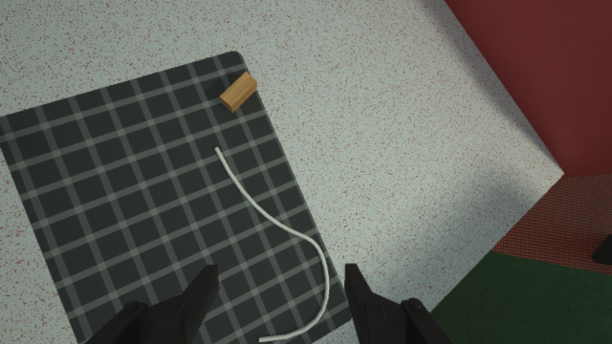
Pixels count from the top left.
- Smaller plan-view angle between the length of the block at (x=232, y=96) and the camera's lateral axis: 50°
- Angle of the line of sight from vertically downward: 14°
